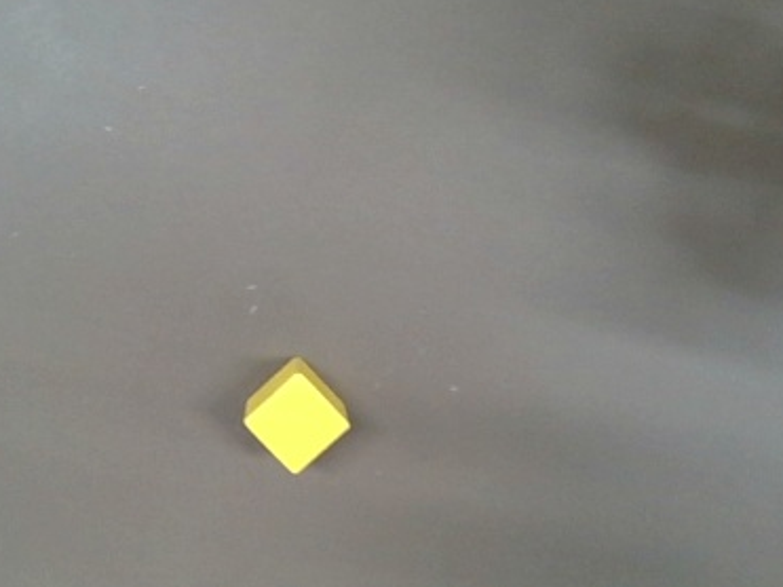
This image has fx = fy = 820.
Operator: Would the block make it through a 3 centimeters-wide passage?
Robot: No
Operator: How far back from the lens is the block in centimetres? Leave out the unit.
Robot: 51.6
